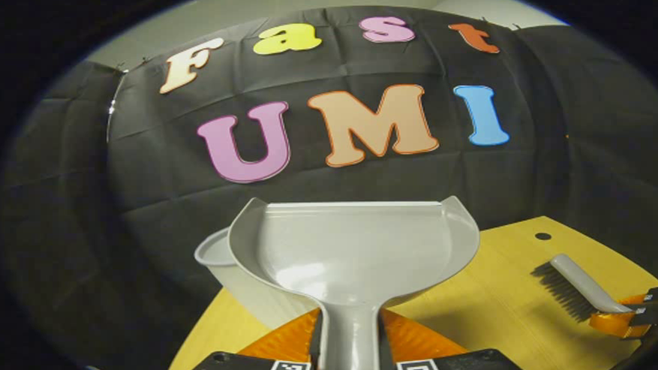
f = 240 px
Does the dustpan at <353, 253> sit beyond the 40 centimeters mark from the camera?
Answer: no
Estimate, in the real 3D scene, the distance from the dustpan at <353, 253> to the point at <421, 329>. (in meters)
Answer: approximately 0.104 meters
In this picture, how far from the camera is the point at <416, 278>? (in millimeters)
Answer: approximately 159 millimeters
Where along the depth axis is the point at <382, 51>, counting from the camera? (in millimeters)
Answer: approximately 603 millimeters
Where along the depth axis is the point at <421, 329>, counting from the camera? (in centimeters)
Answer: approximately 8.7 centimeters
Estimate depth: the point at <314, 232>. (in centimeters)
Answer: approximately 20.9 centimeters
